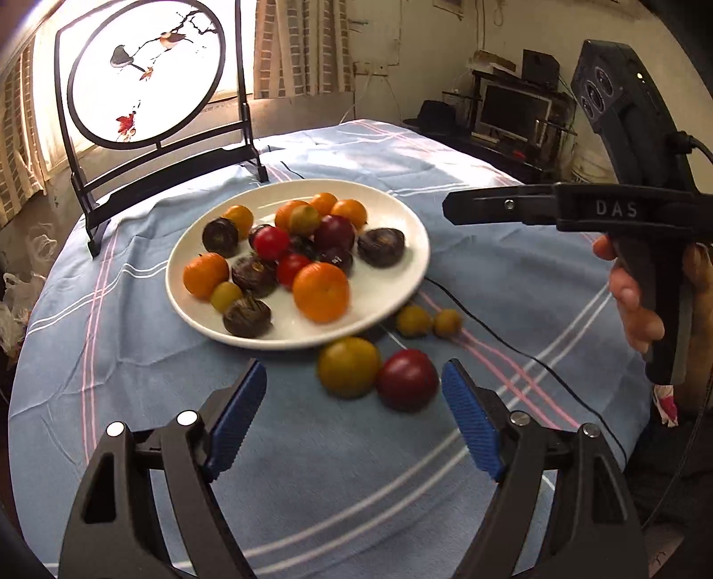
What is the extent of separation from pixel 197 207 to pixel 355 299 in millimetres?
333

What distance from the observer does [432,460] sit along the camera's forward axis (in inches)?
5.54

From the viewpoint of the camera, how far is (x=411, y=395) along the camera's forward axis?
149 mm

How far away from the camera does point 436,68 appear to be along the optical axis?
112.6 centimetres

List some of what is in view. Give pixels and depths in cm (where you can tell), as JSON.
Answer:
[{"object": "red fruit", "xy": [408, 379], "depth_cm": 15.1}, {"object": "white plate", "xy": [401, 285]}, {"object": "yellow-green fruit", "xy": [349, 366], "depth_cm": 15.9}]

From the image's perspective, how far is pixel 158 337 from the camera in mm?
199

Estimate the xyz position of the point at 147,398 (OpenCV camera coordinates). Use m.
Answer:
(-0.160, 0.082, 0.157)

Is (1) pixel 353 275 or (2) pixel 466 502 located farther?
(1) pixel 353 275

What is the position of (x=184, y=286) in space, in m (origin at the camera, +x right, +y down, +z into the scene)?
(-0.146, -0.005, 0.206)

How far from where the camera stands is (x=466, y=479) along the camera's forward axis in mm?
128

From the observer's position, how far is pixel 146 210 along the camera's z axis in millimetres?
376

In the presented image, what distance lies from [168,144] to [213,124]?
732mm

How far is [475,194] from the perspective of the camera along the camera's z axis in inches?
5.08

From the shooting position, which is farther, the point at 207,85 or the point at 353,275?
the point at 207,85

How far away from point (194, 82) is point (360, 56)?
3.458 feet

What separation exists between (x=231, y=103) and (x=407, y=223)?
1.08m

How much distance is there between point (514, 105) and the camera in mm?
1050
